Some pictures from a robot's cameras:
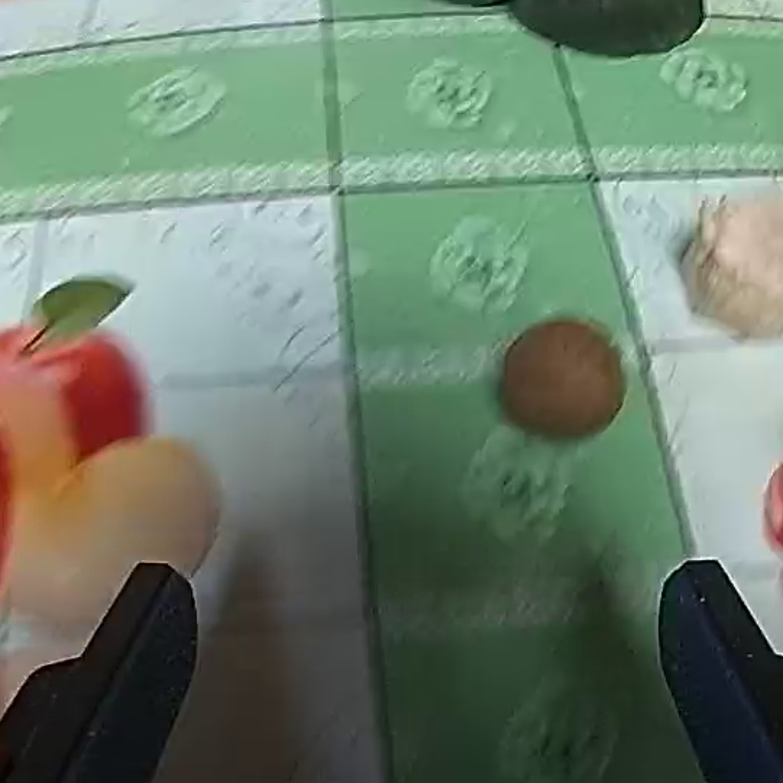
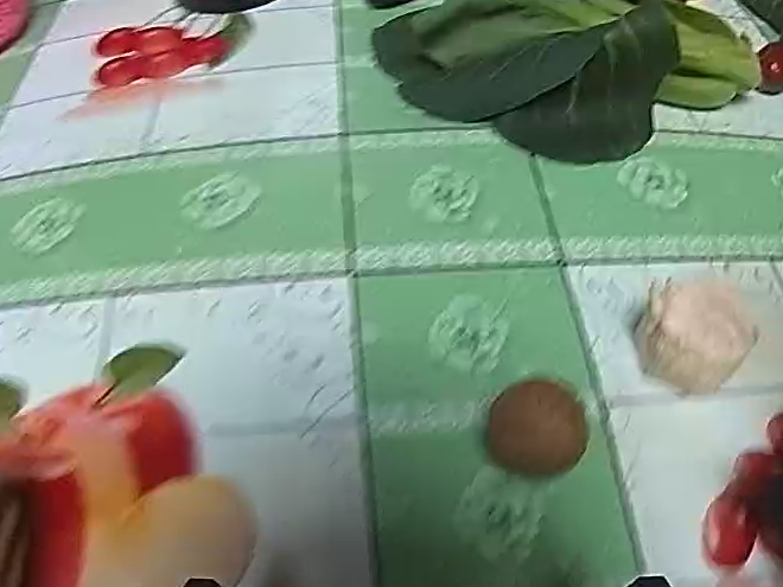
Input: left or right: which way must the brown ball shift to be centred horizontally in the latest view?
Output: left
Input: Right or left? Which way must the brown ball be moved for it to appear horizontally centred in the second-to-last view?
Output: left
